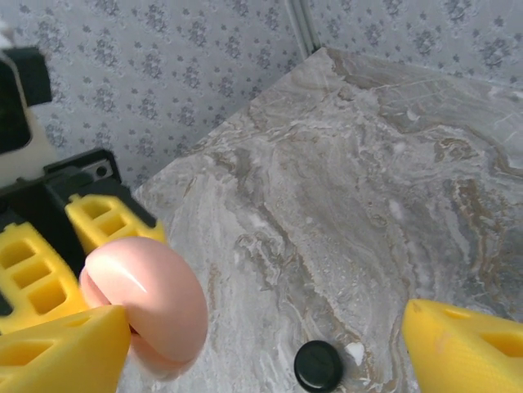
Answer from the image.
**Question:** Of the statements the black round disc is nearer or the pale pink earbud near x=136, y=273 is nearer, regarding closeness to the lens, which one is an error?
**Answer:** the black round disc is nearer

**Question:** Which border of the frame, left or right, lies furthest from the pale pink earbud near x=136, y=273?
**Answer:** right

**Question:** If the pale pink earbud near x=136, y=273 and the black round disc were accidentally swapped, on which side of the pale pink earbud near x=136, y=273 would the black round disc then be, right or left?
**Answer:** left

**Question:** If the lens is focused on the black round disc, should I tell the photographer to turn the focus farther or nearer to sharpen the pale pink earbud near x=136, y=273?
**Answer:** nearer

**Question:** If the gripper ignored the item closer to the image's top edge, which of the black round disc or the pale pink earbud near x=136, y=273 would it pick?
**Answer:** the black round disc

